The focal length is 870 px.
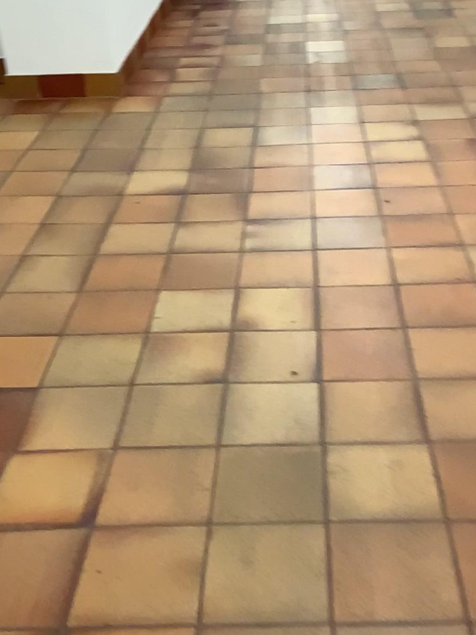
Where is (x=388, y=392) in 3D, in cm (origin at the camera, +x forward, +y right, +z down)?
(220, 38, 19)

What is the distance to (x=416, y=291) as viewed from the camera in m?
2.61

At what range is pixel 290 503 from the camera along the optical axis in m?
1.88

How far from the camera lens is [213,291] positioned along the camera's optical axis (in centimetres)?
270

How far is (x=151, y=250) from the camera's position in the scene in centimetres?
295

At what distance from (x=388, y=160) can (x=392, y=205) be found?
0.44 meters

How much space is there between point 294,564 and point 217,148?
235cm

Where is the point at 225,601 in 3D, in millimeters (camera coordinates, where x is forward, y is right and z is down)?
(1668, -23, 536)

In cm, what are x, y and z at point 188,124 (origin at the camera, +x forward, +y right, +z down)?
(401, -23, -90)

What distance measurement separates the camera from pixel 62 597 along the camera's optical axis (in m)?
1.71

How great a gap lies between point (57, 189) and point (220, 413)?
1.62 m

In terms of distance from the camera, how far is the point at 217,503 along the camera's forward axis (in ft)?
6.23

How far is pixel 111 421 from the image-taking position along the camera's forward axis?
2169 millimetres

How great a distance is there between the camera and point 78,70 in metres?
4.38

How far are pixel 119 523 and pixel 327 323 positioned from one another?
35.8 inches

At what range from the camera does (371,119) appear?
3.94 metres
